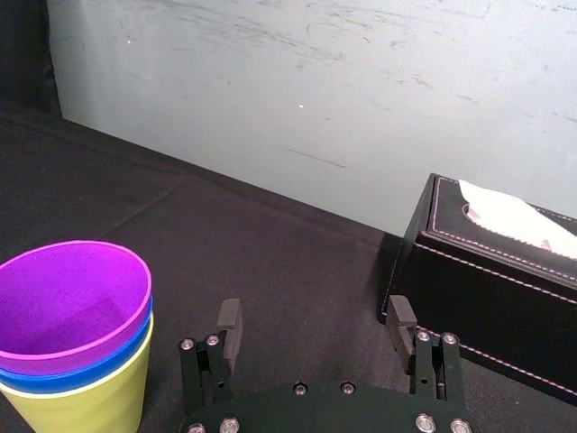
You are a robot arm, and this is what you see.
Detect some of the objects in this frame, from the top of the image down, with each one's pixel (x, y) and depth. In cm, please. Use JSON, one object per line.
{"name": "white tissue", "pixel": [506, 215], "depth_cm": 27.7}
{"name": "black leather tissue box", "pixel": [510, 304], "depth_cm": 24.9}
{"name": "purple cup", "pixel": [70, 306], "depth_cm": 17.8}
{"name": "blue cup", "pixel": [62, 382], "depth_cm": 12.8}
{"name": "yellow cup", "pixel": [113, 403], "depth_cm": 15.2}

